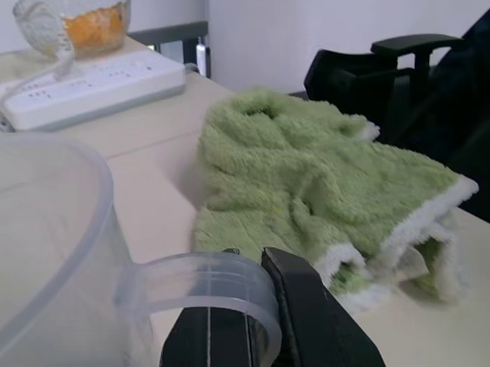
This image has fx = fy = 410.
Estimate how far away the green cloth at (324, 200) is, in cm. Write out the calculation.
Real size ~ 14.4 cm
Opposite edges: (199, 152), (455, 250)
Apparent size = sqrt((455 - 199)**2 + (250 - 152)**2) = 274 px
Distance from the camera = focal length * real size / apparent size = 410 * 14.4 / 274 = 21.5 cm
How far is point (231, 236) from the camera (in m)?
0.227
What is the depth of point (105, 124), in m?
0.383
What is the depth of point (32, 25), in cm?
53.3
